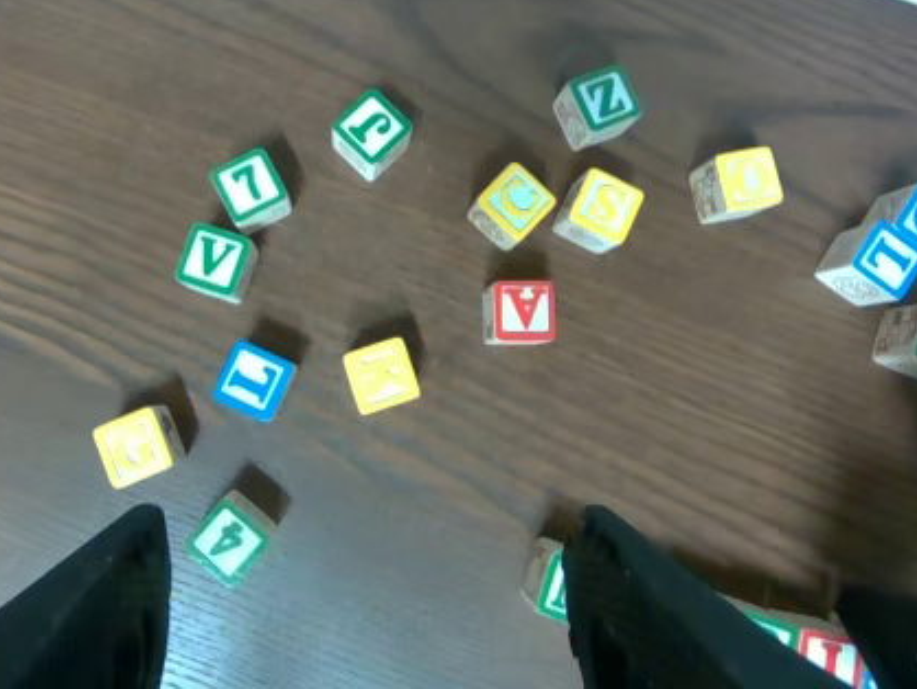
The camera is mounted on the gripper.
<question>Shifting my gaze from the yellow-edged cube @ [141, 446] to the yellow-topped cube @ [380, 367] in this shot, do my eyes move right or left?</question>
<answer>Right.</answer>
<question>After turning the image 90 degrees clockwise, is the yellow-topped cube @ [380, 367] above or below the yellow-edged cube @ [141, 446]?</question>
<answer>Below.</answer>
